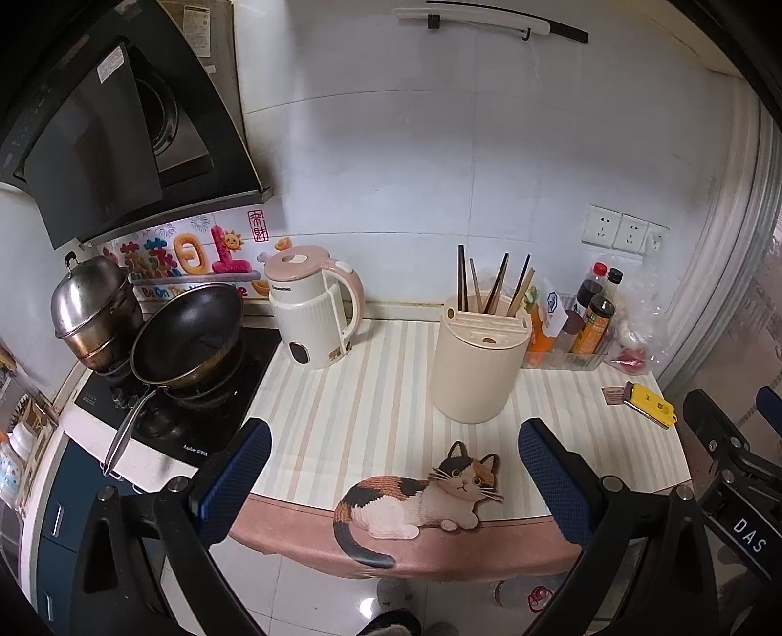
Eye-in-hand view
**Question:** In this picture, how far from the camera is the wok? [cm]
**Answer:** About 62.8 cm from the camera.

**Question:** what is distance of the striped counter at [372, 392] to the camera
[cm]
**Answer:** Approximately 60.2 cm.

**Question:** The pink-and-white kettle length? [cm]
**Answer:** Maybe 26.2 cm.

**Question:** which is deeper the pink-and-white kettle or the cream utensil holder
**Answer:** The more distant is the pink-and-white kettle.

